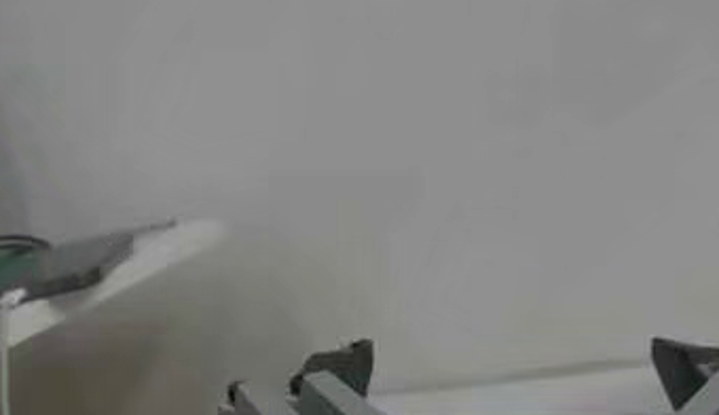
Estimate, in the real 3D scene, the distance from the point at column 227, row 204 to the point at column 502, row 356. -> 321 mm.
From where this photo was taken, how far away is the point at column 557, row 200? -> 659 mm.
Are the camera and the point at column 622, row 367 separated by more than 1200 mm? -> No.
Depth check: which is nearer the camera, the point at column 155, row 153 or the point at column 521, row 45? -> The point at column 521, row 45.
